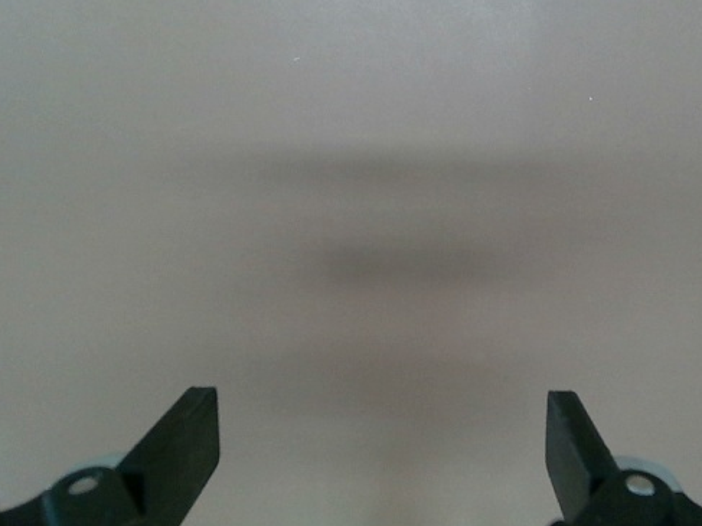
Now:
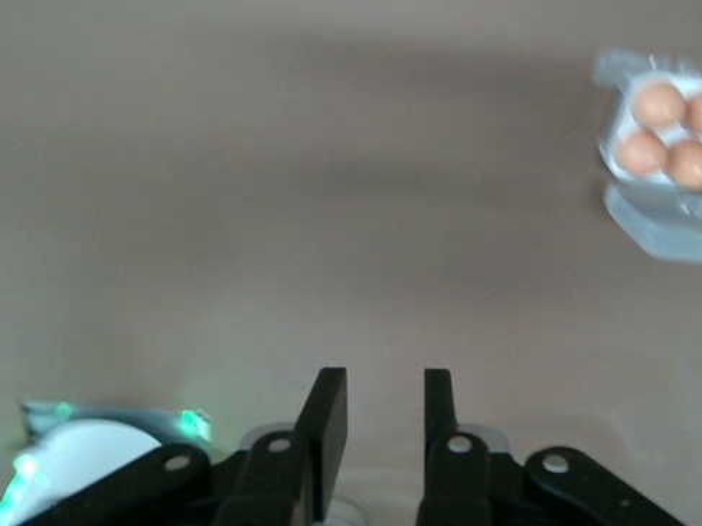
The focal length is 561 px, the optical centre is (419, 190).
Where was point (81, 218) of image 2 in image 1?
[404, 392]
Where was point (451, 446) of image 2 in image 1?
on the gripper
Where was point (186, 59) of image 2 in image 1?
[513, 253]
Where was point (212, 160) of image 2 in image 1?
[523, 335]
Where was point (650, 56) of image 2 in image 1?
out of view
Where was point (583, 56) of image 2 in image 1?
out of view
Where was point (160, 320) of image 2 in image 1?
[457, 485]
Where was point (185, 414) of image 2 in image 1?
out of view
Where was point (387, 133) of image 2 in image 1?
[675, 302]
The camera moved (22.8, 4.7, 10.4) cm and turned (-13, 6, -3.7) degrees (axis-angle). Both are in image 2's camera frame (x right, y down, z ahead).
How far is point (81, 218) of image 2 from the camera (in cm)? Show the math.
Match in image 1: (404, 392)
Lens distortion: small
Without the rotation = (404, 392) rotated by (13, -6, 3.7) degrees = (338, 255)
Disparity in x = 338 − 81 = 257 px
Pixels from centre = 338 − 419 = -81 px
Depth = (focal length × move right − pixels from centre × move ahead) / disparity = (561 × 22.8 − (-81) × 10.4) / 257 = (12790.8 − (-842.4)) / 257 = 13633.2 / 257 = 53.0 cm
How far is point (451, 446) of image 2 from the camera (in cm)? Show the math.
Match in image 1: it moves with the camera, so can't triangulate
Depth ≈ 11.7 cm
